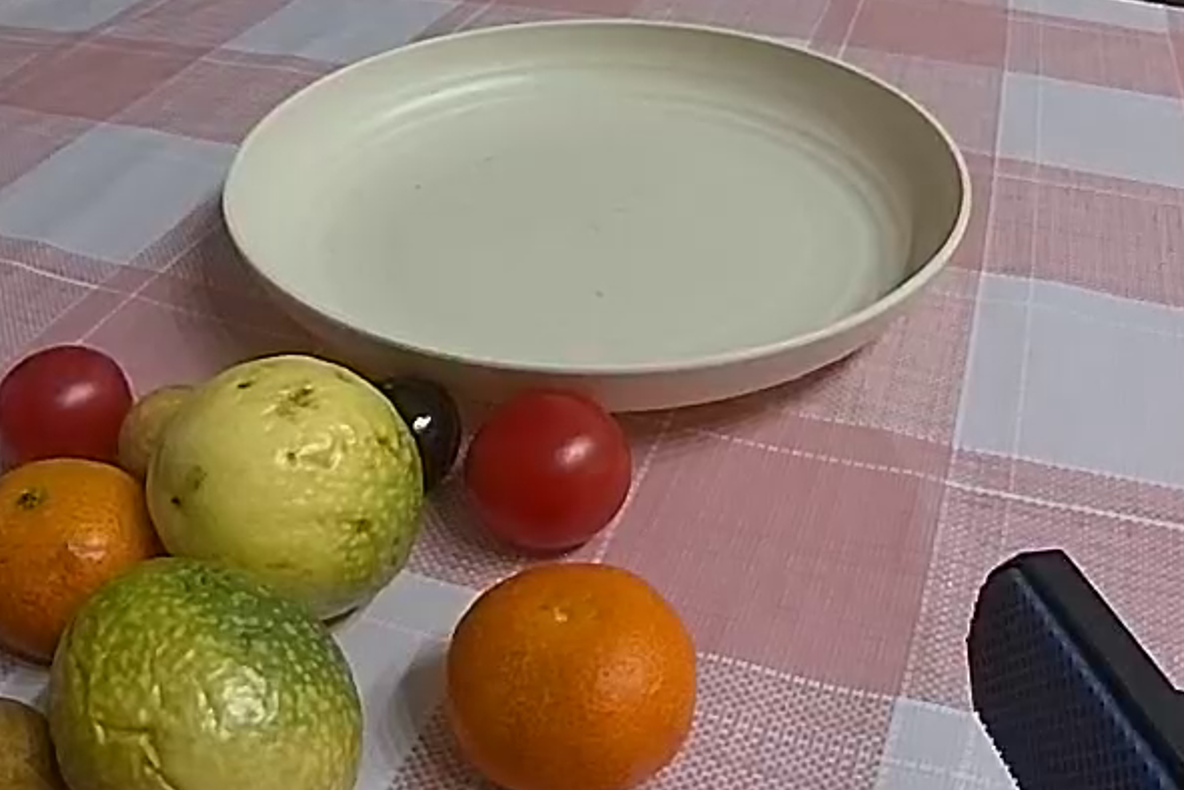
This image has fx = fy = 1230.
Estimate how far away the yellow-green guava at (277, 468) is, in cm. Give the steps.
True span ≈ 4.6 cm
Opposite edges: (169, 421), (414, 529)
Apparent span = √((414 − 169)² + (529 − 421)²) = 268 px
Depth = focal length × true span / apparent span = 1230 × 4.6 / 268 = 21.1 cm
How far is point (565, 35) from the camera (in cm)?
41.6
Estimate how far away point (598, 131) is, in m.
0.379
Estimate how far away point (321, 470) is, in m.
0.202
